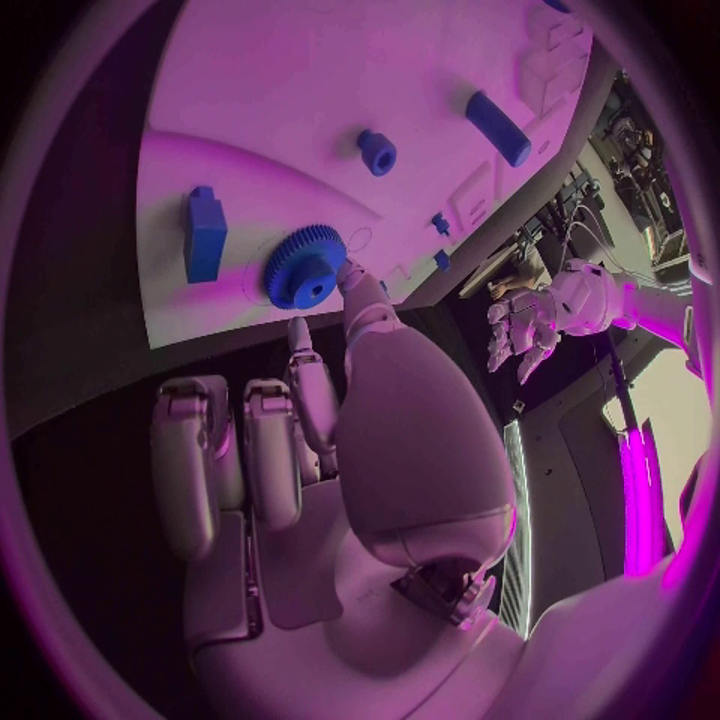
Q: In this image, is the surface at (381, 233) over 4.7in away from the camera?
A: yes
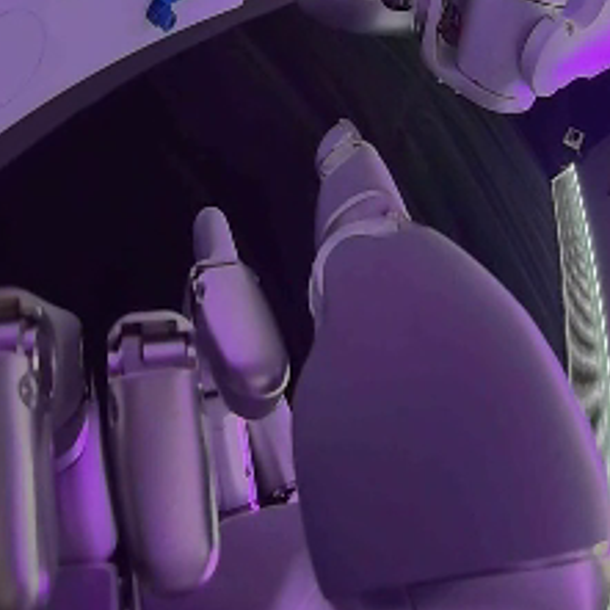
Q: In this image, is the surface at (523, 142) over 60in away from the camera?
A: yes
